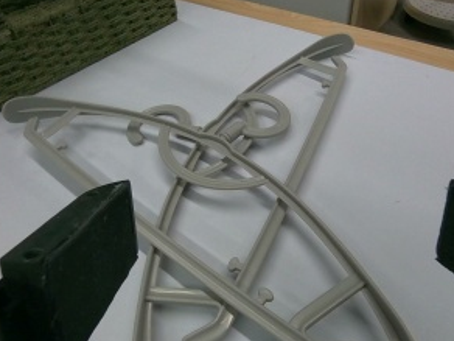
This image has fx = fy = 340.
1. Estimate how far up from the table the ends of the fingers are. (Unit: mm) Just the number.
126
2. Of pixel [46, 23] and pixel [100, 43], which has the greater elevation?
pixel [46, 23]
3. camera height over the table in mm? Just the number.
215
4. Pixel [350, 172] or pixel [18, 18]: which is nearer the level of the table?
pixel [350, 172]
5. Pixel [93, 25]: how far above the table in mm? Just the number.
41
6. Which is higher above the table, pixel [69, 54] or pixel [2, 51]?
pixel [2, 51]
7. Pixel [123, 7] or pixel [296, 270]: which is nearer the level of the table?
pixel [296, 270]
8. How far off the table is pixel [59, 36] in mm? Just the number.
46
